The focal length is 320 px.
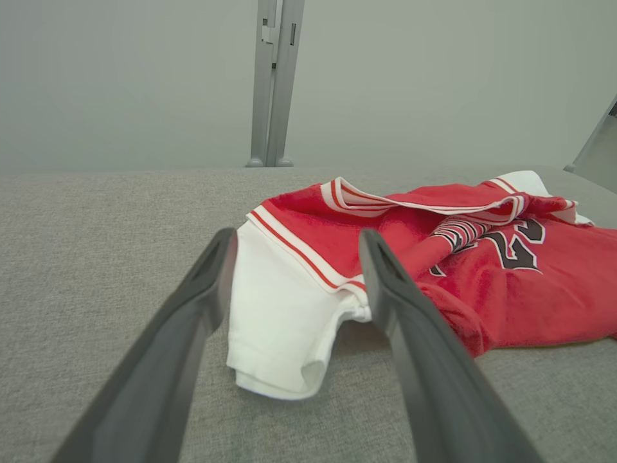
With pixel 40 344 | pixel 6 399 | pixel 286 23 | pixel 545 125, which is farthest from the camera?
pixel 545 125

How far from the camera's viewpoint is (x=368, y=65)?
62.5 cm

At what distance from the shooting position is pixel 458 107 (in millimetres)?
751

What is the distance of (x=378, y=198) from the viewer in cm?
26.0

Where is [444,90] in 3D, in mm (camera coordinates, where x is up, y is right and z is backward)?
(321, 309, -714)

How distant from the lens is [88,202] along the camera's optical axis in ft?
0.860

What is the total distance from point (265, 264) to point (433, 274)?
0.124 metres

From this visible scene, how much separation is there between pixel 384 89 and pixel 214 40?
1.175ft

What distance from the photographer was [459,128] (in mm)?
791

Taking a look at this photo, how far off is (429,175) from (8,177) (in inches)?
19.32

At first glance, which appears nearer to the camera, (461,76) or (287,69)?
(287,69)

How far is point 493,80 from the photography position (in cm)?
73.6

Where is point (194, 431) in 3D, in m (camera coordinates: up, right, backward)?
(-0.094, -0.053, -0.144)

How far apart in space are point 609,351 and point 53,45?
752mm

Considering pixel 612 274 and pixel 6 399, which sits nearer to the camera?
pixel 6 399

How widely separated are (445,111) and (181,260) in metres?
0.739

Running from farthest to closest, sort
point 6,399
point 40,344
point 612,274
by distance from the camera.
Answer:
point 612,274 > point 40,344 > point 6,399

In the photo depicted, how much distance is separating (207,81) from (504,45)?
64.7cm

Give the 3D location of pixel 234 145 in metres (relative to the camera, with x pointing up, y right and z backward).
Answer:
(0.181, -0.155, -0.637)

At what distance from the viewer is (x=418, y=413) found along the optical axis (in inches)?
2.63

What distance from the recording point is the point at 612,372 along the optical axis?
0.214m

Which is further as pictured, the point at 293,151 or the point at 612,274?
the point at 293,151

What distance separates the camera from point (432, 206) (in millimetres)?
276
